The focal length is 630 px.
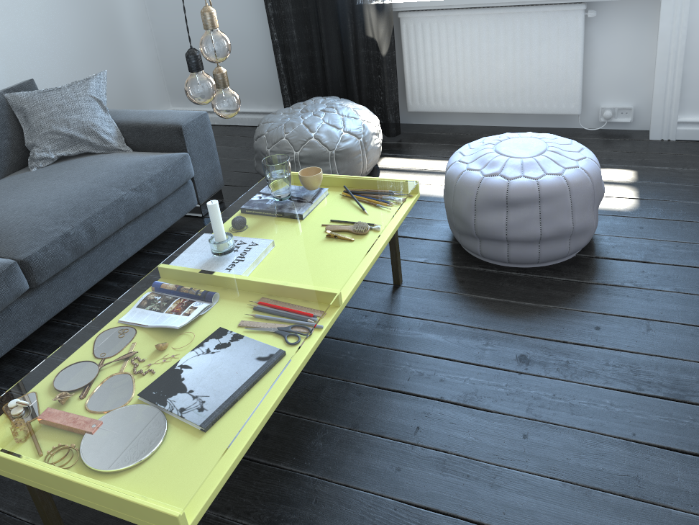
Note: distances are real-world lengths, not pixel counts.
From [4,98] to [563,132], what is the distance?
2.86 meters

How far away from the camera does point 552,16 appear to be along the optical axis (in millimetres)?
3157

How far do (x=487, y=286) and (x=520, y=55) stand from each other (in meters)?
1.62

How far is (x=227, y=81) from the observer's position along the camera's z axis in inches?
60.7

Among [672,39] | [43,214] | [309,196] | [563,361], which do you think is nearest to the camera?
[563,361]

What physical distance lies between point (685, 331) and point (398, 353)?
89 centimetres

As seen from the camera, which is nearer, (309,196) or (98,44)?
(98,44)

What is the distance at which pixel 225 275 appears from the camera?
6.54 metres

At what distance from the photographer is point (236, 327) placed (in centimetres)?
1141

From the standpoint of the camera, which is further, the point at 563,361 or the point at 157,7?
the point at 157,7

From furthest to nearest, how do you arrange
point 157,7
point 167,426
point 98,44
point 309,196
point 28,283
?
point 309,196
point 167,426
point 157,7
point 98,44
point 28,283

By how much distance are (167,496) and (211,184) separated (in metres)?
8.52

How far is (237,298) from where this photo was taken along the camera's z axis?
11.6 metres

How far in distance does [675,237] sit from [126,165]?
2.27 m

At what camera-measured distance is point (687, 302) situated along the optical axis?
2118 mm

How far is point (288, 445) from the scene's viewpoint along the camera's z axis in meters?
1.81

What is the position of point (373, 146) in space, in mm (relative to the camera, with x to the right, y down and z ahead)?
(121, -582, 3145)

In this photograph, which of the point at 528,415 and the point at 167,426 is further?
the point at 167,426

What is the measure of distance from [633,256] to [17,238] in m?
2.24

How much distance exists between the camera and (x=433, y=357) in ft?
6.72

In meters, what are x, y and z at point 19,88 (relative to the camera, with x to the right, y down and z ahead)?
(-1.56, -0.82, 2.92)

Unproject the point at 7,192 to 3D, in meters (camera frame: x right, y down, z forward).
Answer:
(-1.43, -0.29, 2.63)

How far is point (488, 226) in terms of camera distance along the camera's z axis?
7.57 feet
